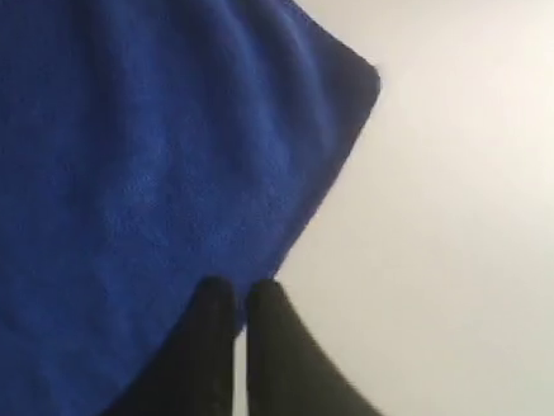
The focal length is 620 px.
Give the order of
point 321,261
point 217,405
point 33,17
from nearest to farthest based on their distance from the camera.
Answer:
point 217,405 → point 33,17 → point 321,261

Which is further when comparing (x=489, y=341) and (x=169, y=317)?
(x=489, y=341)

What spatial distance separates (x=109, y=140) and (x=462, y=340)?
0.182 m

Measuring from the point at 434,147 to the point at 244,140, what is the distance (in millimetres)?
93

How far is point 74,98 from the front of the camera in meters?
0.219

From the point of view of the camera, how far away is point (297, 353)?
91mm

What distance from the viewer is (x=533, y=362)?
1.032 feet

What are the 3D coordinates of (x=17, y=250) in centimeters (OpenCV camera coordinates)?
(-8.9, 1.5, 21.1)

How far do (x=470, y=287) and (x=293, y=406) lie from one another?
23.7cm

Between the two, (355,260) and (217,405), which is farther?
(355,260)

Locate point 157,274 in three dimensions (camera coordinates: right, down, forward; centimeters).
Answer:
(-4.5, 2.5, 23.6)

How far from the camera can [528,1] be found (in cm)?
30.6

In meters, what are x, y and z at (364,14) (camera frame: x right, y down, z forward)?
(0.038, -0.084, 0.269)

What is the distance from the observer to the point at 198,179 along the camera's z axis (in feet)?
0.788

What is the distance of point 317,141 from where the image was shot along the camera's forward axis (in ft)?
0.854

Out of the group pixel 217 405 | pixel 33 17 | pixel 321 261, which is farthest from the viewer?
pixel 321 261

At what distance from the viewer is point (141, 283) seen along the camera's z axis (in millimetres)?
233

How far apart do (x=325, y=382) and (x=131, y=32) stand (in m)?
0.178

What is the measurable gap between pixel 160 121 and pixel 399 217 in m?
0.115

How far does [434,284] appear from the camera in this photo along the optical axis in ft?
0.948

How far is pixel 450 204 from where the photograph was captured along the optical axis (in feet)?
0.956

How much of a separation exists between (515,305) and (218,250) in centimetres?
15.2

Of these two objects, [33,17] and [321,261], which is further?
[321,261]
